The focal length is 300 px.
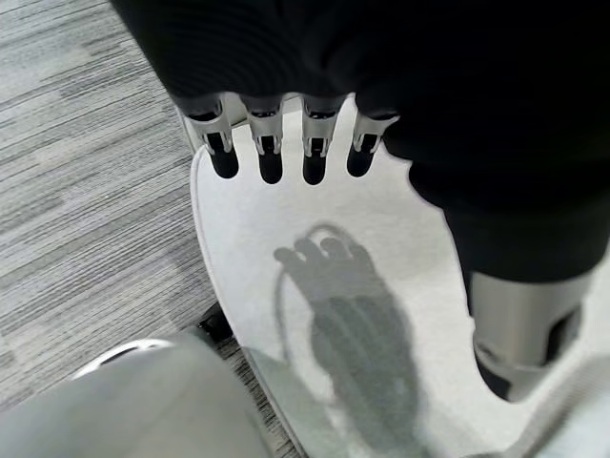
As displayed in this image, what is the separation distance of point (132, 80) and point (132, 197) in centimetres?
29.7

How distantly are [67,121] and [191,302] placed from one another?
0.485m

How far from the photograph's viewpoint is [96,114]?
665 mm

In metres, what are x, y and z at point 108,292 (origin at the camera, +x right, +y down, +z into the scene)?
(-0.393, 0.089, 0.578)

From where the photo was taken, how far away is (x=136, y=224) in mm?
616

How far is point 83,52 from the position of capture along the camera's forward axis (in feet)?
2.290

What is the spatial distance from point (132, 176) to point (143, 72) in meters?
0.278

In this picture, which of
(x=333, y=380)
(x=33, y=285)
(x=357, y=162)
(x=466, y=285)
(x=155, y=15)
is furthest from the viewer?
(x=33, y=285)

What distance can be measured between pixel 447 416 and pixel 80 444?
8.03 inches

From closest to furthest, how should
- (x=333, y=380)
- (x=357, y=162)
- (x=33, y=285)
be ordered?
1. (x=357, y=162)
2. (x=333, y=380)
3. (x=33, y=285)

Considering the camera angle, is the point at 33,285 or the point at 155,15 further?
the point at 33,285

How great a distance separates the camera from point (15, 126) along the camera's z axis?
2.054ft

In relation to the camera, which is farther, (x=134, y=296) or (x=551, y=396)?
(x=134, y=296)

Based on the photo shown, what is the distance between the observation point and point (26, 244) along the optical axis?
574 mm

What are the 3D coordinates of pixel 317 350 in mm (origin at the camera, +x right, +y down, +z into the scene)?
(4, 74, 211)

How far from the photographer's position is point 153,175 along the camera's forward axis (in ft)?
2.129

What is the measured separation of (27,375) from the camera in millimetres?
527

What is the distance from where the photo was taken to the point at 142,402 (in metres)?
0.156

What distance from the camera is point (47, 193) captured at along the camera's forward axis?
1.978 ft

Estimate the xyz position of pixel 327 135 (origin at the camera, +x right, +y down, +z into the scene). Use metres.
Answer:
(0.009, -0.062, 0.165)

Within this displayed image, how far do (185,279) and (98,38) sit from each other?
2.070ft

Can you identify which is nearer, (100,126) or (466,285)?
(466,285)

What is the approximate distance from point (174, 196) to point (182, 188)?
0.079 ft
